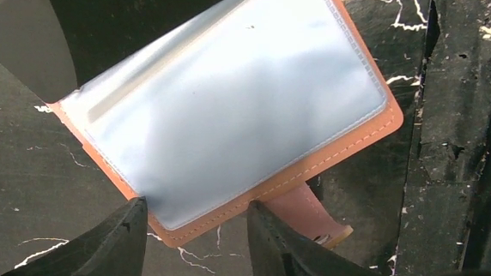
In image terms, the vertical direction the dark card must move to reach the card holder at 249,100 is down.
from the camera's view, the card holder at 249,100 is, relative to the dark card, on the right.
